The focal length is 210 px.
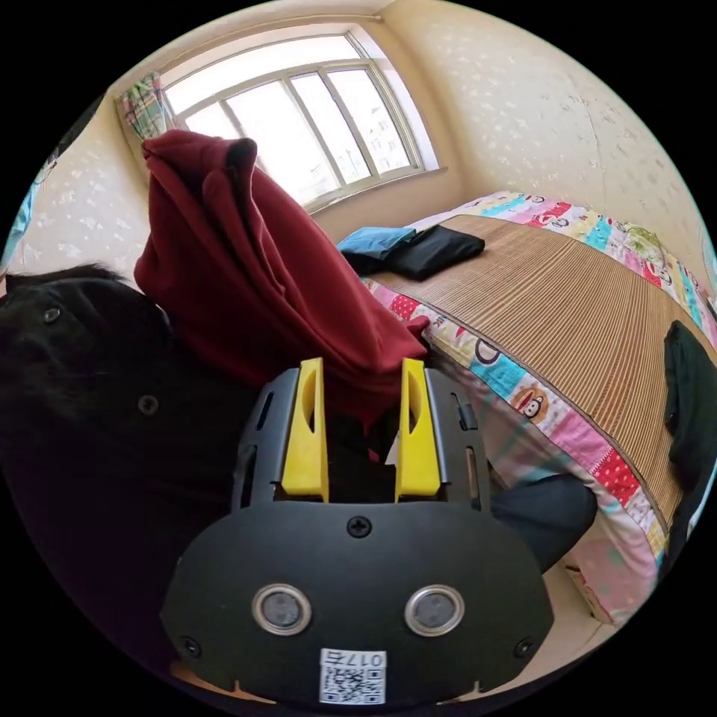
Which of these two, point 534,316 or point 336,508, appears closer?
point 336,508

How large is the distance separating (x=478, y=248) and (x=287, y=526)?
977 millimetres

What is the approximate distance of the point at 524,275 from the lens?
0.540 m

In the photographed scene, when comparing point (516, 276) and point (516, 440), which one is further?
point (516, 276)

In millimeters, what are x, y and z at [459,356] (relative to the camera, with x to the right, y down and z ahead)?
(258, -18, 490)

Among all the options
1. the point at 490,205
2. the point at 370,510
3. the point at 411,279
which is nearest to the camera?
the point at 370,510

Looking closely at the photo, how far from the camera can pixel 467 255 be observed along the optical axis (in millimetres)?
705

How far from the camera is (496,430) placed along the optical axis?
454 mm

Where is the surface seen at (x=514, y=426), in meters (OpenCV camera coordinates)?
(0.351, 0.139, 0.377)

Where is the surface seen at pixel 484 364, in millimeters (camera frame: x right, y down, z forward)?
(297, 1, 436)

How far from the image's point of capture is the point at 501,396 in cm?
39.0

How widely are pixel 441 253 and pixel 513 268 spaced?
0.285 metres

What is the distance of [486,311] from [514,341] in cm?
13.5

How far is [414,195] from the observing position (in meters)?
1.483

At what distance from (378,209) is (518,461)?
189.8 cm

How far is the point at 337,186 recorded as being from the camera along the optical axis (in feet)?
4.586

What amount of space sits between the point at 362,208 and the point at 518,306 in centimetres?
153.0

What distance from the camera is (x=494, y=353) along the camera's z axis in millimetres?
422

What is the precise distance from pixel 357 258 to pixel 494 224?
836 millimetres

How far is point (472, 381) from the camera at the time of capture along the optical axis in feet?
1.530

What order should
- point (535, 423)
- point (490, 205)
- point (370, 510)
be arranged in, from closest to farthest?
point (370, 510) < point (535, 423) < point (490, 205)

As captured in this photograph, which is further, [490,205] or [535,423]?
[490,205]

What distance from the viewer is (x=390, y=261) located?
2.714ft
